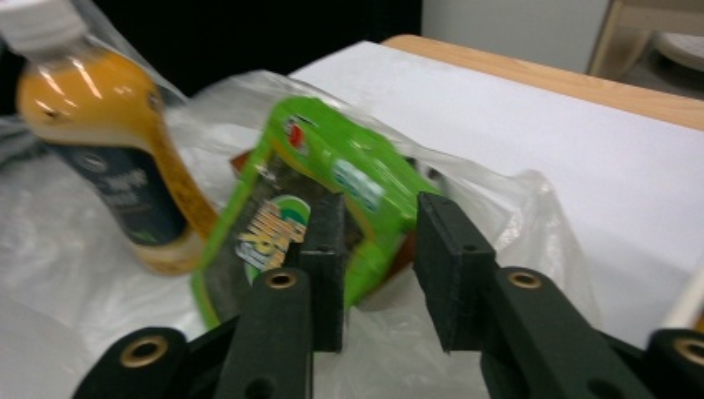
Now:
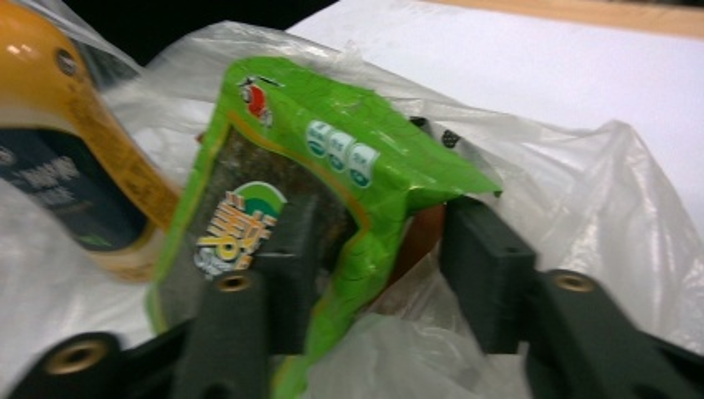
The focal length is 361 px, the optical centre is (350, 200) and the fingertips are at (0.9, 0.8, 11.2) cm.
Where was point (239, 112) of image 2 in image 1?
[281, 141]
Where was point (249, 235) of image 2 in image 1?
[283, 236]
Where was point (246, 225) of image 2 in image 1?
[280, 228]
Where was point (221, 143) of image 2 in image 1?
[264, 162]
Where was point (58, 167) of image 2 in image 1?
[135, 176]
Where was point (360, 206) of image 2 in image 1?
[368, 225]
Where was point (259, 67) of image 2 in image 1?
[298, 109]
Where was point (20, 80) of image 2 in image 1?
[120, 111]
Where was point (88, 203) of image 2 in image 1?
[148, 206]
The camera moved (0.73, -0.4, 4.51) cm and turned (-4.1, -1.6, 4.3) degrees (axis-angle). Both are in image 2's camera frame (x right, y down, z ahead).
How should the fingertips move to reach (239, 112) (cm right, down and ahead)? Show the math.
Same point in image 1: (281, 141)
Lens distortion: small
Corrected for the turn = (281, 141) rotated by (4.1, 1.6, -4.3) degrees = (285, 120)
Parallax in x = 285 - 239 = 46 px
Pixels from centre = 285 - 350 = -65 px
Depth = (focal length * move right - pixels from centre * move ahead) / parallax = (361 * 0.73 - (-65) * 4.51) / 46 = (263.53 - (-293.15)) / 46 = 556.68 / 46 = 12.1 cm
Right of the camera = (x - centre x) * depth / focal length = (239 - 350) * 12.1 / 361 = -3.7 cm
Down from the camera = (y - centre y) * depth / focal length = (112 - 200) * 12.1 / 361 = -2.9 cm
From the fingertips = (right, down, depth) - fingertips = (-3.7, -2.9, 12.1) - (0.9, 0.8, 11.2) = (-4.6, -3.7, 0.9) cm
Between the fingers? no
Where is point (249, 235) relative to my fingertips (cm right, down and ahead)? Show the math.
Same point in image 1: (283, 236)
Lens distortion: small
Corrected for the turn = (283, 236) rotated by (4.1, 1.6, -4.3) degrees = (296, 214)
Parallax in x = 296 - 249 = 47 px
Pixels from centre = 296 - 350 = -54 px
Depth = (focal length * move right - pixels from centre * move ahead) / parallax = (361 * 0.73 - (-54) * 4.51) / 47 = (263.53 - (-243.54)) / 47 = 507.07 / 47 = 10.8 cm
Right of the camera = (x - centre x) * depth / focal length = (249 - 350) * 10.8 / 361 = -3.0 cm
Down from the camera = (y - centre y) * depth / focal length = (235 - 200) * 10.8 / 361 = 1.0 cm
From the fingertips = (right, down, depth) - fingertips = (-3.0, 1.0, 10.8) - (0.9, 0.8, 11.2) = (-3.9, 0.2, -0.4) cm
Between the fingers? maybe
